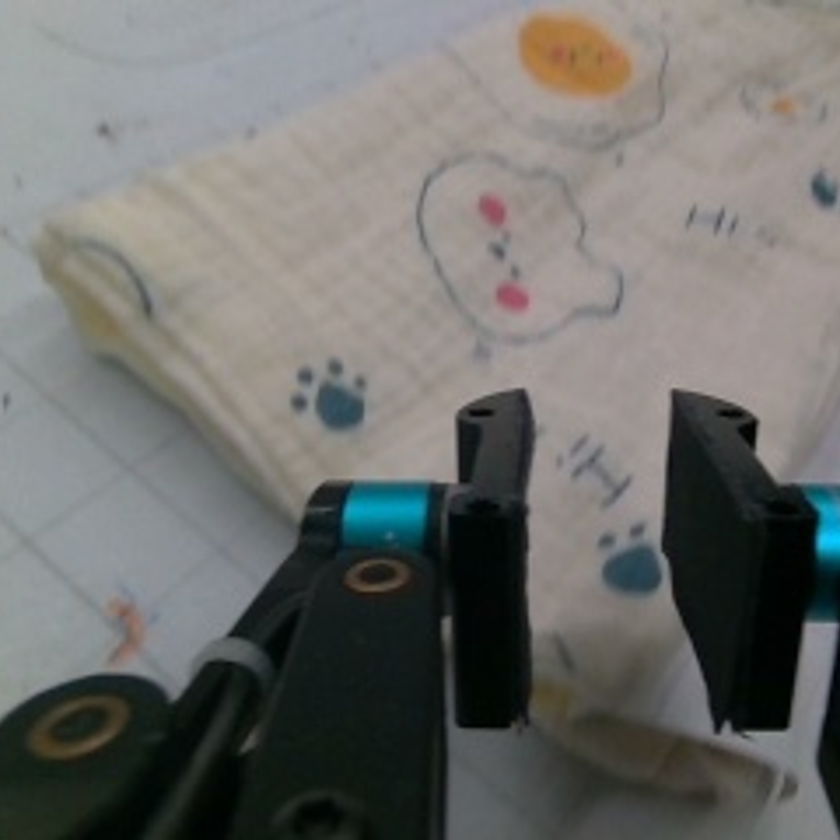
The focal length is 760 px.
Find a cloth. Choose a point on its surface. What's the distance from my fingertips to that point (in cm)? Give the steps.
Where the fingertips would meet: pixel (590, 470), depth ≈ 11.4 cm
Cloth: pixel (610, 211), depth ≈ 21.0 cm
Ahead = object depth − fingertip depth = 21.0 − 11.4 = 9.6 cm
Right of the fingertips ≈ 1.4 cm
Down from the fingertips ≈ -6.5 cm
Straight-line distance = √(ahead² + right² + down²) = √(9.6² + 1.4² + (-6.5)²) = 11.7 cm
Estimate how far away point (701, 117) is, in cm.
25.1
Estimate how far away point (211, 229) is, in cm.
16.4
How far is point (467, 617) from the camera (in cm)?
7.7
